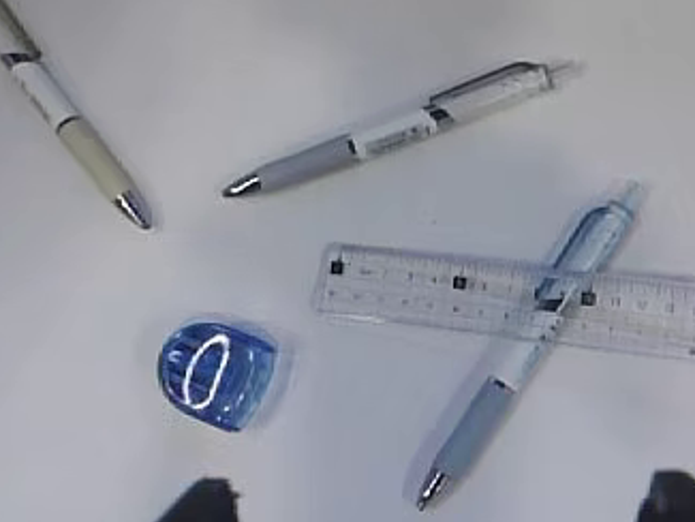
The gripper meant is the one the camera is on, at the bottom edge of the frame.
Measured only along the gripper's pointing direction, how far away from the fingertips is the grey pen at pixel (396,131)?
30 centimetres
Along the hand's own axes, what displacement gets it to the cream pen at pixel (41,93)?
15 centimetres to the left / 3 centimetres down / 33 centimetres forward
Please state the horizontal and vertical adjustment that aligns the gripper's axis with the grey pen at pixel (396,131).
1 centimetre to the left / 4 centimetres down
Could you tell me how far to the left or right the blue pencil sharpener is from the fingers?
8 centimetres to the left
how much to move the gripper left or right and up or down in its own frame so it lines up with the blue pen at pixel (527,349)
4 centimetres to the right / 11 centimetres down
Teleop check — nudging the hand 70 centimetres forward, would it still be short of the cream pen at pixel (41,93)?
nope
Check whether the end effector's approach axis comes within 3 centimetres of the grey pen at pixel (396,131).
nope
